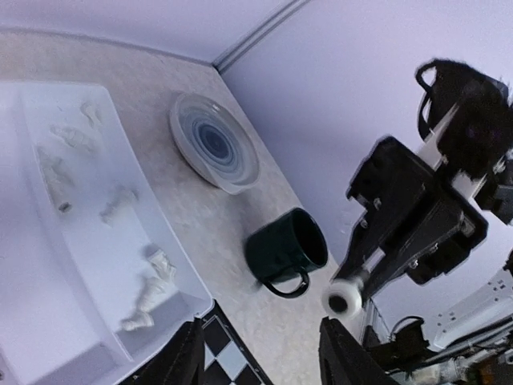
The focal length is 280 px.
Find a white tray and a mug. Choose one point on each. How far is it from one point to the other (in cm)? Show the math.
White tray: at (74, 270), depth ≈ 17.4 cm
Mug: at (287, 249), depth ≈ 34.4 cm
Difference across the image ≈ 17.3 cm
Depth difference = 34.4 - 17.4 = 17.0 cm
Straight-line distance = √(difference across the image² + depth difference²) = √(17.3² + 17.0²) = 24.3 cm
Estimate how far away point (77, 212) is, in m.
0.218
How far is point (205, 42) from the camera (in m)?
0.591
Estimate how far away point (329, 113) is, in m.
0.636
